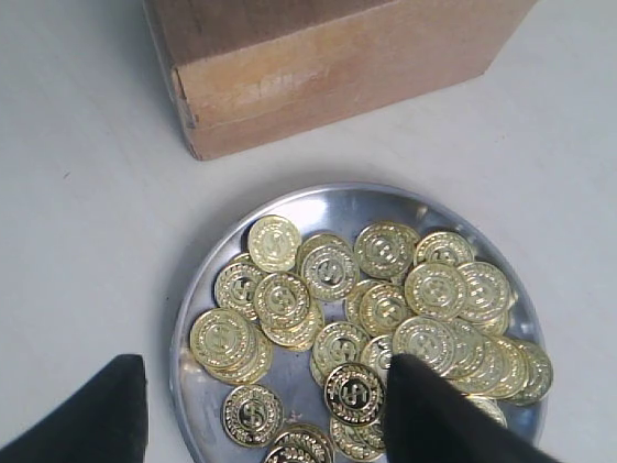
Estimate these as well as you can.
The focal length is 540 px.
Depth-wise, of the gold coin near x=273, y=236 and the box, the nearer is the box.
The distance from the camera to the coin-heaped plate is 32.8 cm.
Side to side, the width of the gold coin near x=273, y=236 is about 3.2 cm.
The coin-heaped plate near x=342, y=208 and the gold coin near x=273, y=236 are 4.6 cm apart.
